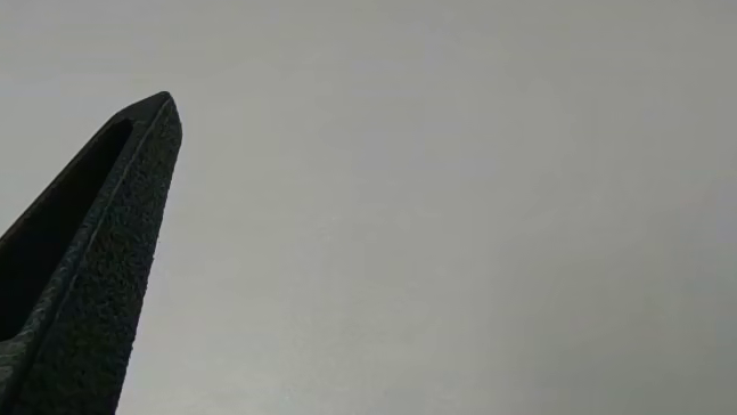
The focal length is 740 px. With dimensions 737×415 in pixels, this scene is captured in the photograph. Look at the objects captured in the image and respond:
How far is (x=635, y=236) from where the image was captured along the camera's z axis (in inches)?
9.97

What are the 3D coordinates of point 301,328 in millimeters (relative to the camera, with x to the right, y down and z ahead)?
(-21, 39, 247)

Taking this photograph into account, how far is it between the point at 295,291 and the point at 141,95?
5.23 inches

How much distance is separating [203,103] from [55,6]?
12.5cm

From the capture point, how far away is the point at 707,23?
32.1 cm

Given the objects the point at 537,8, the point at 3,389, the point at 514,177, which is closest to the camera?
the point at 3,389

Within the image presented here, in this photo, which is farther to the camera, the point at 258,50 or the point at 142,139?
the point at 258,50

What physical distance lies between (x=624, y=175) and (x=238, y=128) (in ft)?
0.517

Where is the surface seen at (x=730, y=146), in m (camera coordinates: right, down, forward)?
(0.140, -0.023, 0.273)

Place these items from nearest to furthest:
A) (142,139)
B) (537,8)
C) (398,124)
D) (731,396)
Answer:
(142,139) → (731,396) → (398,124) → (537,8)

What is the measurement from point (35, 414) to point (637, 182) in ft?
0.768

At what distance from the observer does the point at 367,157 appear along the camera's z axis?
0.292 metres

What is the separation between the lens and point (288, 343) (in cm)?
24.5

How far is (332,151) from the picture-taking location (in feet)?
0.972

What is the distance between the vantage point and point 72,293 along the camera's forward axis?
8.5cm

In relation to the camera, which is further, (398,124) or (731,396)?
(398,124)

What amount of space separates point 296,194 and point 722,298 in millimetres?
155

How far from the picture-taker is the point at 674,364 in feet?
0.732

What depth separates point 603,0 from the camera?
339 millimetres

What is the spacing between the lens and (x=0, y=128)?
0.329 m

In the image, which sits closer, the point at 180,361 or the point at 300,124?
the point at 180,361

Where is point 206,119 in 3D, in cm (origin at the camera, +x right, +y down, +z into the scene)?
(-6.9, -3.8, 31.7)
